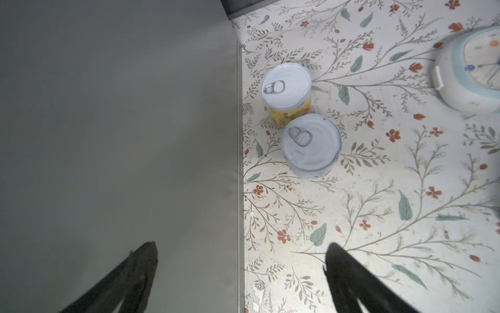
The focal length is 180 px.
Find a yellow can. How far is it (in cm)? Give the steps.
Position in the image: (287, 84)
Endpoints: (265, 102), (311, 83)
Size in pixels = √((311 − 265)² + (102 − 83)²) = 50 px
Physical size ≈ 7.0 cm
Depth = focal length × physical size ÷ size in pixels = 180 × 7.0 ÷ 50 = 25.2 cm
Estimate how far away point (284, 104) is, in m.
0.257
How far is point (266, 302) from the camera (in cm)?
25.2
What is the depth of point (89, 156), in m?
0.096
